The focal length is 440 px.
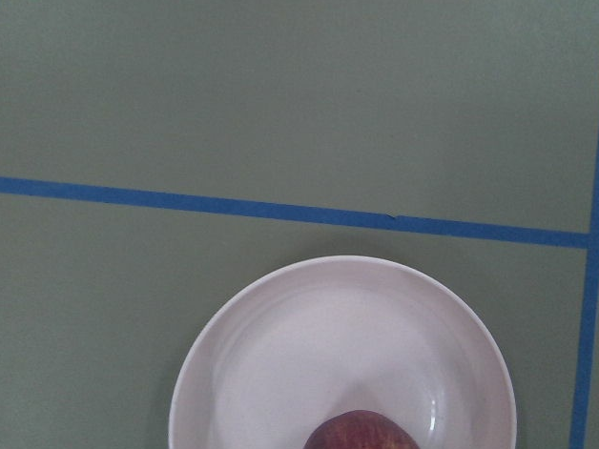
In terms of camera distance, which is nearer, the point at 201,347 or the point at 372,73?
the point at 201,347

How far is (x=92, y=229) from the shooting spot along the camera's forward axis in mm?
280

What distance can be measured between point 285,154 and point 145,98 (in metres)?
0.095

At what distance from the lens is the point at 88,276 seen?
11.02 inches

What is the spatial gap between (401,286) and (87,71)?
0.237 meters

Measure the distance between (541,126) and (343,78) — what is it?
131 mm

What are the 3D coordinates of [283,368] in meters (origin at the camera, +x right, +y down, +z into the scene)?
(-0.010, 0.089, 0.274)

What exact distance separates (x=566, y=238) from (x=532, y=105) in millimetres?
89

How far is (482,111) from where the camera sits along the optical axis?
0.284 m

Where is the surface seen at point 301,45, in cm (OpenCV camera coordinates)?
(0.2, -11.4, 28.2)

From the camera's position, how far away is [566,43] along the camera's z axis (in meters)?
0.285

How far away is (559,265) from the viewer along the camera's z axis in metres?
0.285

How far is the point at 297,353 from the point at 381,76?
18.3 cm

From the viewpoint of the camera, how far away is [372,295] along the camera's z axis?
274 millimetres

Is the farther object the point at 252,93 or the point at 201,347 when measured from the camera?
the point at 252,93

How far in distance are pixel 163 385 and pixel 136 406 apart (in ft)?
0.071

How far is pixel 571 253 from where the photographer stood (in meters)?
0.285

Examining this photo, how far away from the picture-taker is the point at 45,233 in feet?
0.917

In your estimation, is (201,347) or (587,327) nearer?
(201,347)

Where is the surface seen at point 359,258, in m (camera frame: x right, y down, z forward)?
(0.034, 0.020, 0.254)

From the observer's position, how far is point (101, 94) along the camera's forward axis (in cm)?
28.0
